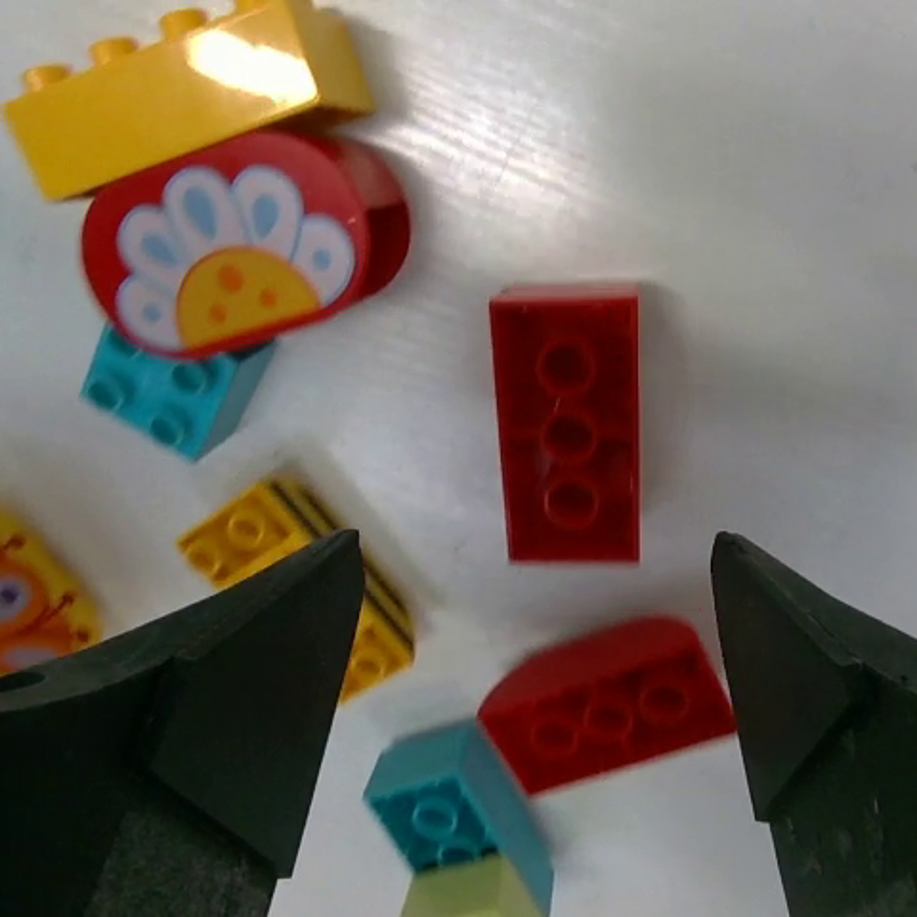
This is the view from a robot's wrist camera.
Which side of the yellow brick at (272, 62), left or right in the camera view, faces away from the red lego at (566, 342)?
left

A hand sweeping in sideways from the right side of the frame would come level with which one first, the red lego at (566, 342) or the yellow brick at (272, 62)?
the red lego

